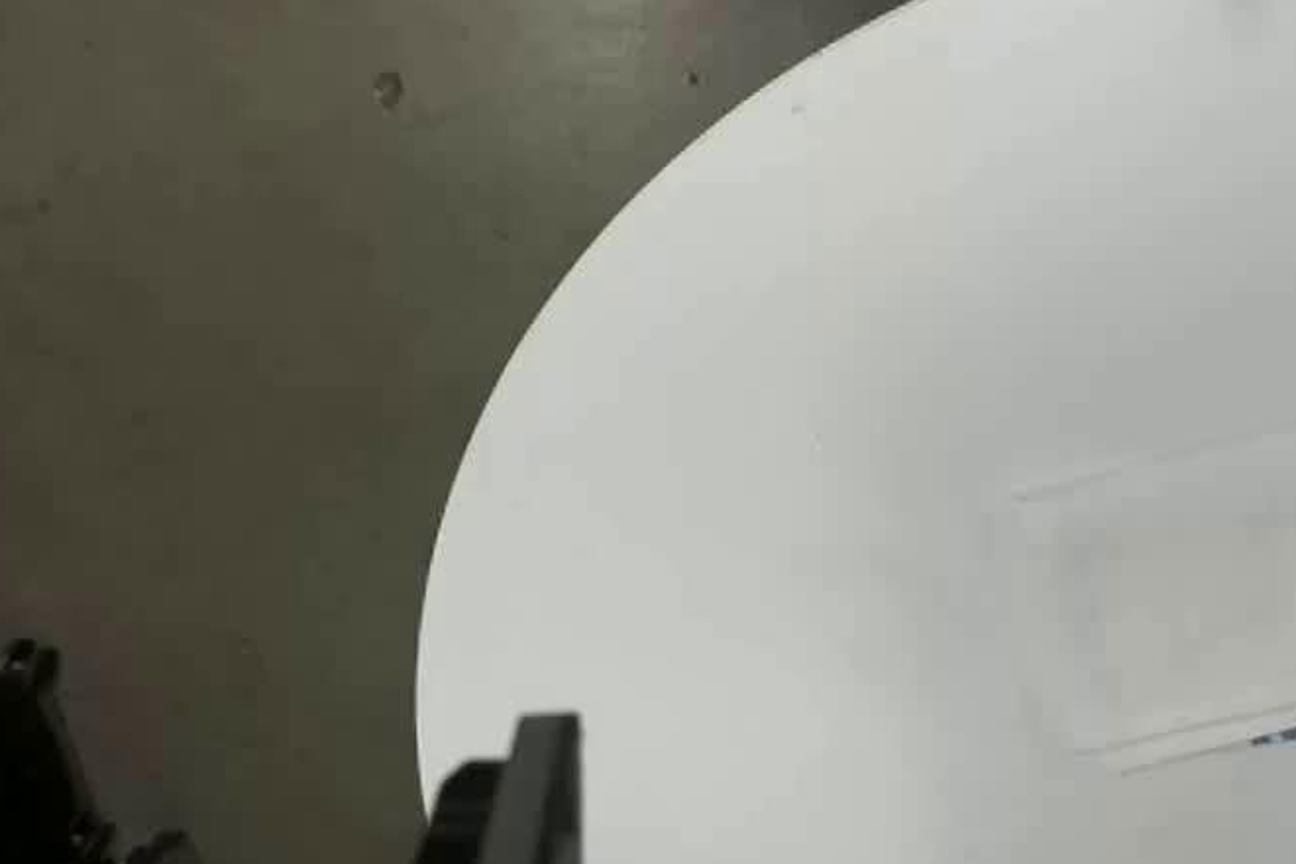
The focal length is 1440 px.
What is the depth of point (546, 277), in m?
1.739
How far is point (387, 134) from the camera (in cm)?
171.7
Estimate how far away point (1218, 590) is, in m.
0.720
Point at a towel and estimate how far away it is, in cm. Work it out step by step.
Location: (1224, 584)
Edges: (1192, 451), (1251, 744)
Apparent size = √((1251 - 1192)² + (744 - 451)²) = 299 px
Real size ≈ 15.8 cm
Distance = focal length · real size / apparent size = 1440 · 15.8 / 299 = 76.1 cm
